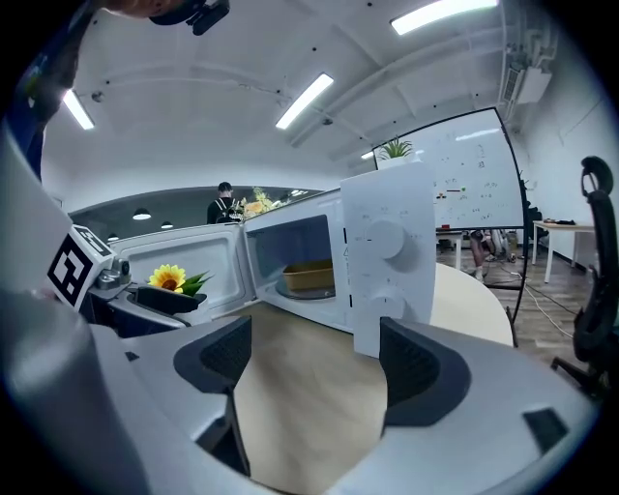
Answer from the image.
straight-line distance pixel 286,331 to the container located at 309,276 ... 5.6 inches
the container located at 309,276 z-depth ... 14.4 inches
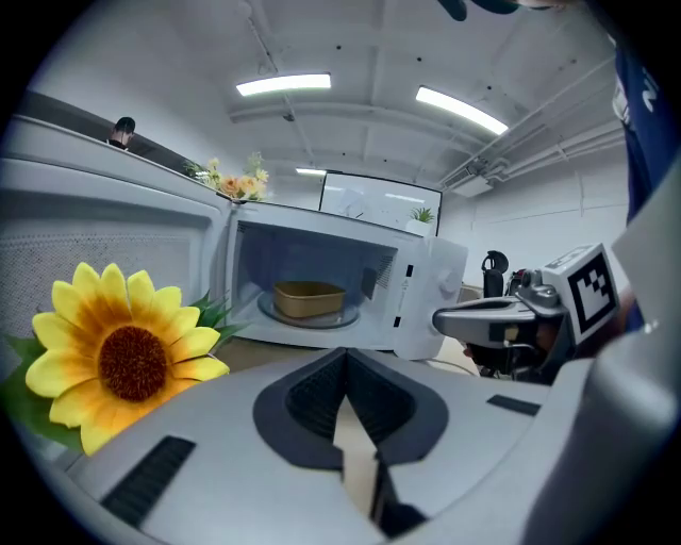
straight-line distance the tan food container located at 309,299 to pixel 339,335 ... 3.7 inches
the tan food container located at 309,299 z-depth ... 12.6 inches
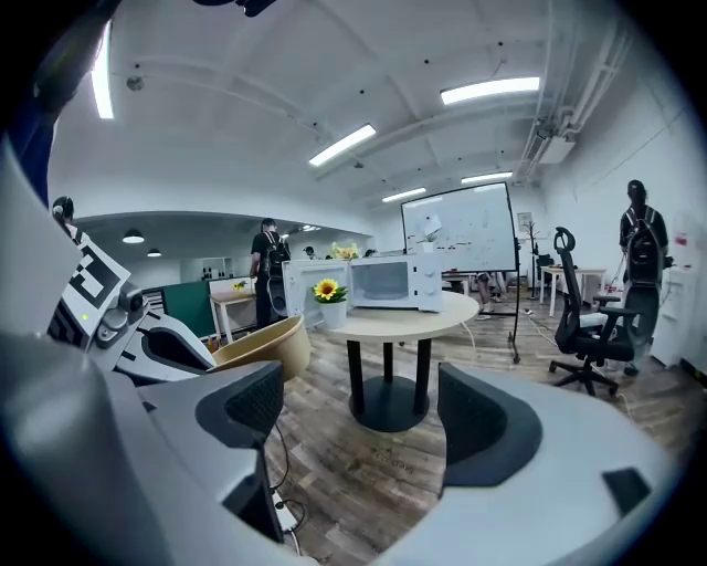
straight-line distance pixel 275,160 to pixel 260,174 ... 19.7 inches
pixel 275,160 z-depth ... 117.2 inches
